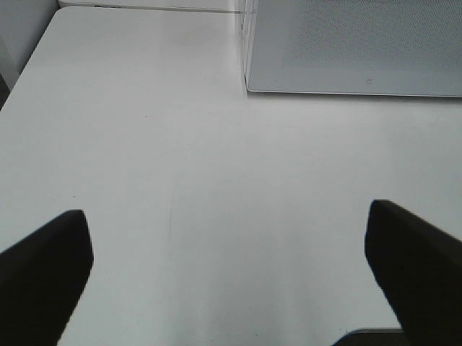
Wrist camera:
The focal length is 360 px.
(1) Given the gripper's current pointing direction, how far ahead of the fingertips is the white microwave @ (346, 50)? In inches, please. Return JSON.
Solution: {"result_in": 15.2}
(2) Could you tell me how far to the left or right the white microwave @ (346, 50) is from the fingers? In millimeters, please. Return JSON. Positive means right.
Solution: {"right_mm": 159}
